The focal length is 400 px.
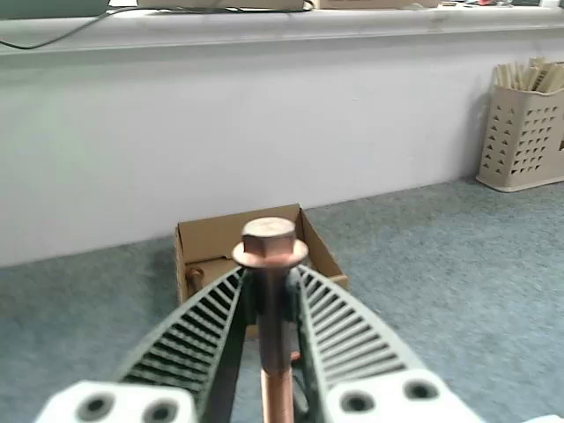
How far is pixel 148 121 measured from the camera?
1.542ft

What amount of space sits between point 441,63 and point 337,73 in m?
0.166

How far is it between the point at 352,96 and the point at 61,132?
1.197 feet

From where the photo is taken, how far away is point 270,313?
12.0 cm

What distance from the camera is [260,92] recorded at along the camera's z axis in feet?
1.639

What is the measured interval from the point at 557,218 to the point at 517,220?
0.062 metres

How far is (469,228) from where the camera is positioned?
0.548 metres

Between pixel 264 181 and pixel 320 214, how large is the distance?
0.319 feet

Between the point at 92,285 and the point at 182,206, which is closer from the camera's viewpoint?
the point at 92,285

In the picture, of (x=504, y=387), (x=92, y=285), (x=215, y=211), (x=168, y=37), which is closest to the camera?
(x=504, y=387)

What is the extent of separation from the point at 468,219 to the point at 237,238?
1.093ft

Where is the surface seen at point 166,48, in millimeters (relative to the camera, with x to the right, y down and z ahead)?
(-126, -178, 440)

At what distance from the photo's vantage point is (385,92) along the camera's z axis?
0.561 metres

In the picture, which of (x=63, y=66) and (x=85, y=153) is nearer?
(x=63, y=66)

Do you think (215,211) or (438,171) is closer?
(215,211)

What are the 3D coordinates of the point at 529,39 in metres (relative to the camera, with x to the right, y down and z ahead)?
(0.379, -0.262, 0.607)

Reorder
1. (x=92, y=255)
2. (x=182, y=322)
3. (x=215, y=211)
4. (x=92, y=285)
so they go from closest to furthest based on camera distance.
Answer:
(x=182, y=322), (x=92, y=285), (x=92, y=255), (x=215, y=211)

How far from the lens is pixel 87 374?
0.340 meters

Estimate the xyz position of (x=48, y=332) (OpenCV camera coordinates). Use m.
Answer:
(-0.224, 0.117, 0.383)

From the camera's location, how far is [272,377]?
0.131 m

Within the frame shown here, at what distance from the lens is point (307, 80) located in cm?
51.3

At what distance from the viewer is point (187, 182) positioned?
0.520m

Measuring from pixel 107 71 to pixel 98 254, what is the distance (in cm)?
22.1
